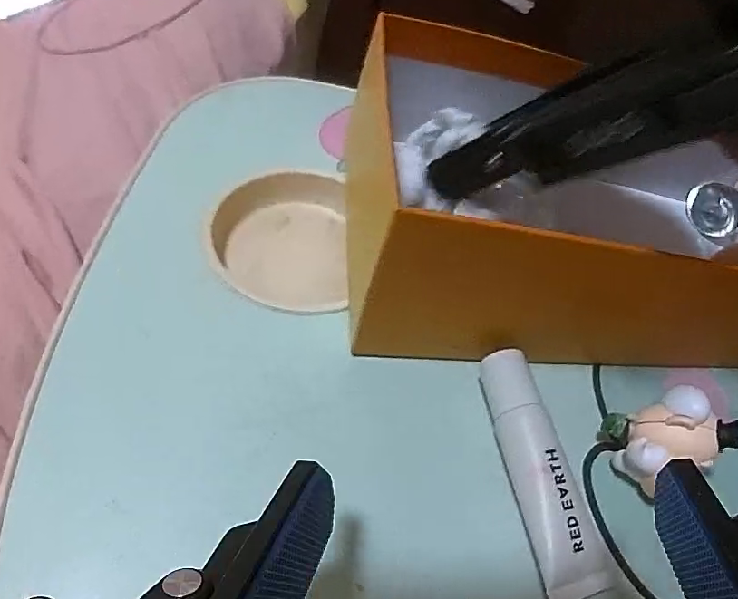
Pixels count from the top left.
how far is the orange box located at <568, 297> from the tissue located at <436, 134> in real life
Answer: 11.0 centimeters.
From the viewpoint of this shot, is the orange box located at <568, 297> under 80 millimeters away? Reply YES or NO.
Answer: NO.
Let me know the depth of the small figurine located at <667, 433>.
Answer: 15.5 centimeters.
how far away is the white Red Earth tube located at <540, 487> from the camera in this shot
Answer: 15.9 centimeters.
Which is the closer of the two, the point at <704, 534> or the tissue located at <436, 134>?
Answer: The point at <704, 534>.
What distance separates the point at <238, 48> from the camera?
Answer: 51.4 centimeters.
